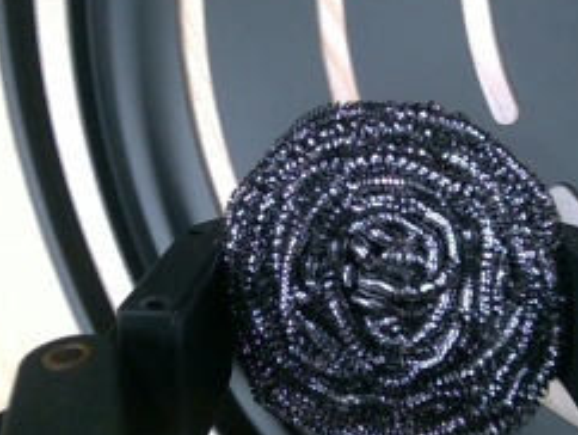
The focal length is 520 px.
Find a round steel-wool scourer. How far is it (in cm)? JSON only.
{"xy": [395, 240], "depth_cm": 8.1}
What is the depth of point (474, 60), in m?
0.144
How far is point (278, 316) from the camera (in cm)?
8.3
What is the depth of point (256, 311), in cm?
8.4
